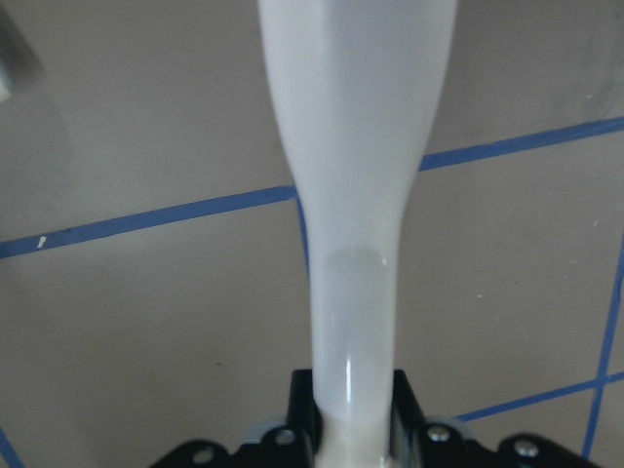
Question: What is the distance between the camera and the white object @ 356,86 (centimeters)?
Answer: 10.3

